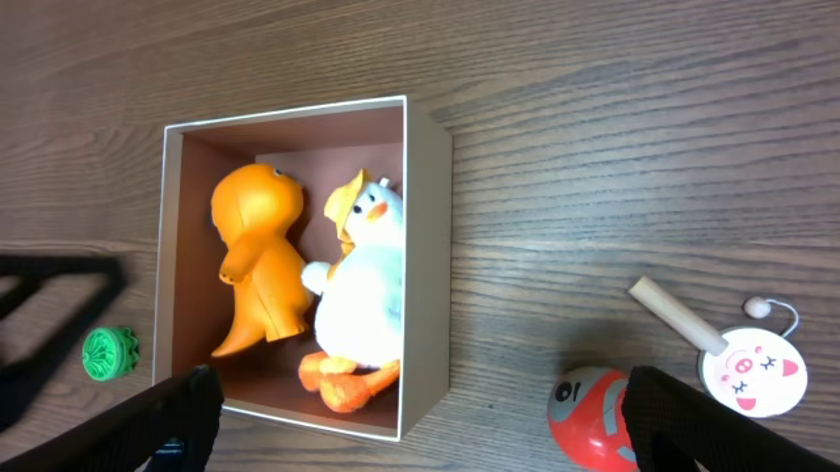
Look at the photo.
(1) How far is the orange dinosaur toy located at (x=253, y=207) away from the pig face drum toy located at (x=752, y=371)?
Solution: approx. 33.3 cm
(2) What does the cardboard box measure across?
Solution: approx. 20.9 cm
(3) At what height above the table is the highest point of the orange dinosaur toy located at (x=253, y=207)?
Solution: approx. 8.1 cm
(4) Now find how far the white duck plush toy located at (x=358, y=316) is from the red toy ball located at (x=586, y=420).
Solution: approx. 13.9 cm
